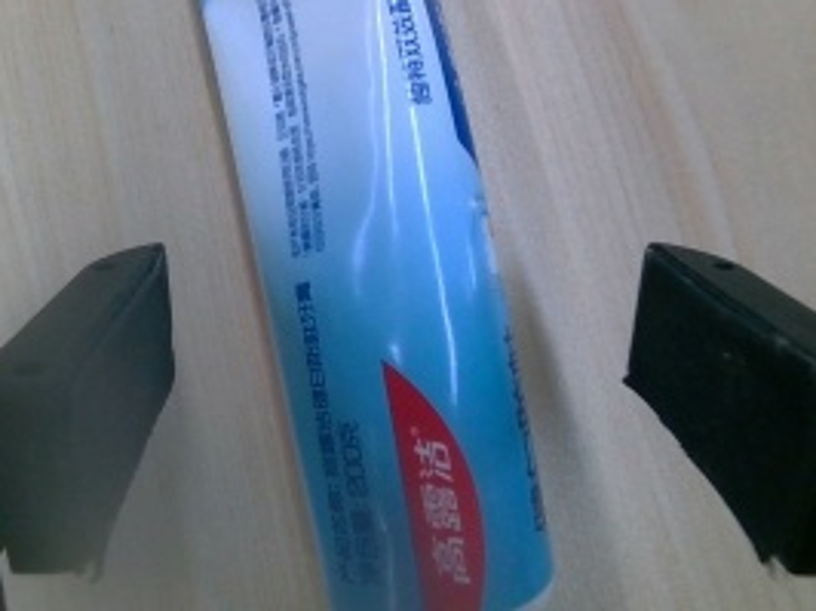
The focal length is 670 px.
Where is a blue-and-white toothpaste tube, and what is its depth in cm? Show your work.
Pixel: (342, 96)
Edges: (259, 261), (484, 212)
Span in pixels = sqrt((484 - 259)**2 + (261 - 212)**2) = 230 px
True span ~ 3.8 cm
Depth = focal length * true span / span in pixels = 670 * 3.8 / 230 = 11.1 cm
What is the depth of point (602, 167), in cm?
14.2
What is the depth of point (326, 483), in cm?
10.4
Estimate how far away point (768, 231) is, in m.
0.140
